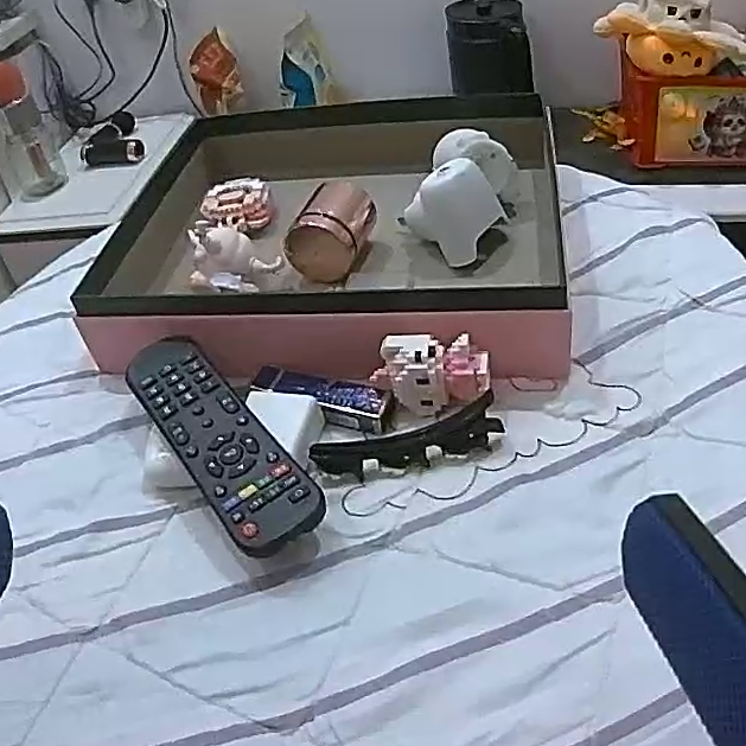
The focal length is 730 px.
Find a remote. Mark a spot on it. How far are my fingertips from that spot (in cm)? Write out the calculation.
Where the fingertips would meet: pixel (318, 495), depth ~ 12.9 cm
Remote: pixel (256, 489), depth ~ 31.8 cm
Ahead = object depth - fingertip depth = 31.8 - 12.9 = 18.9 cm
Right of the fingertips ~ -2.6 cm
Down from the fingertips ~ 5.1 cm
Straight-line distance = sqrt(ahead**2 + right**2 + down**2) = sqrt(18.9**2 + (-2.6)**2 + 5.1**2) = 19.7 cm
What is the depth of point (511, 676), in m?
0.247
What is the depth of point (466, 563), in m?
0.294
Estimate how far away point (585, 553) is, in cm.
28.4
